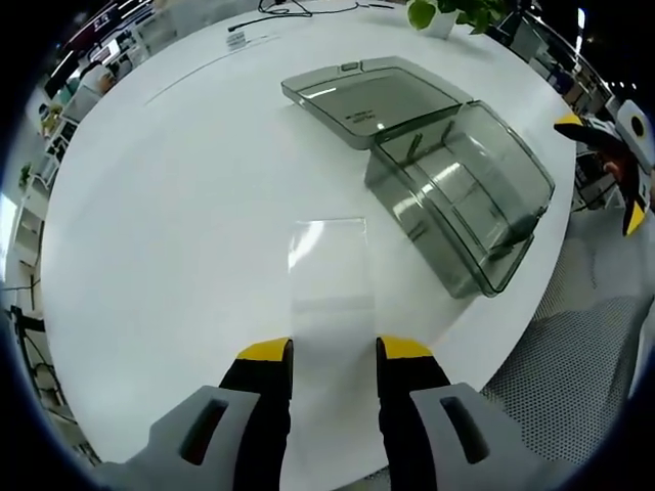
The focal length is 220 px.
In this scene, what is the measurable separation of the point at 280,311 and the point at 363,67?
0.836 feet

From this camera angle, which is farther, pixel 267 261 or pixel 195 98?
pixel 195 98

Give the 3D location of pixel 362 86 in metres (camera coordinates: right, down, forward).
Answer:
(0.030, -0.155, 0.169)

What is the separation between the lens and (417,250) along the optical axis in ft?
0.475

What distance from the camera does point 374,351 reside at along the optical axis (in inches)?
4.90

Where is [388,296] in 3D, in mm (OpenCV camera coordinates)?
(37, 34, 135)

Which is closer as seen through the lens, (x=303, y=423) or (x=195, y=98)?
(x=303, y=423)

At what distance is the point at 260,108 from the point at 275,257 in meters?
0.163

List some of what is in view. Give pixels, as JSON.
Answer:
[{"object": "clear divider sheet", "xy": [328, 266]}, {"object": "smoky clear plastic box", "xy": [461, 199]}]

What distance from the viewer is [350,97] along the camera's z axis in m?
0.158

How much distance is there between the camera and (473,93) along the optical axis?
22.7 centimetres

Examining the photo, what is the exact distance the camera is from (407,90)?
171mm

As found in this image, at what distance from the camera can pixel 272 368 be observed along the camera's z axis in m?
0.076

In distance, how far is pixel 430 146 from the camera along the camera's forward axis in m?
0.170

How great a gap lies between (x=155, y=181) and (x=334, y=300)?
0.687ft

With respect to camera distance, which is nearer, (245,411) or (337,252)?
(245,411)

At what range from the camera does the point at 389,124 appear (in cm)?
14.3

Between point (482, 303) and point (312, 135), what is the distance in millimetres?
200
